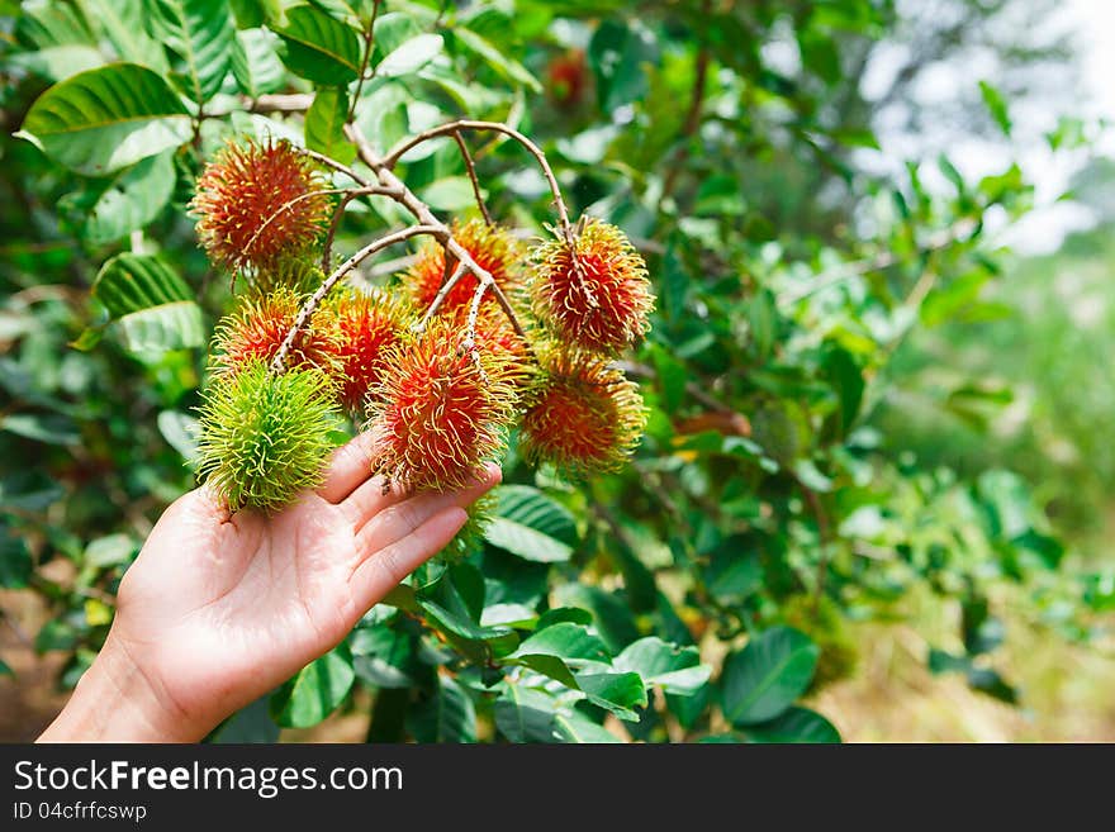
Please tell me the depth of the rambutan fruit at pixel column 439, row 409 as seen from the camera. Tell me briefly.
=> Estimated at 36cm.
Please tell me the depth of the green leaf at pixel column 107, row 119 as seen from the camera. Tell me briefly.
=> Estimated at 44cm.
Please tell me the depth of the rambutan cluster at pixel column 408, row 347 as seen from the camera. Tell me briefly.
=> Estimated at 37cm.
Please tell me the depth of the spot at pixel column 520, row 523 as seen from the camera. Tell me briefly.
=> Estimated at 47cm.
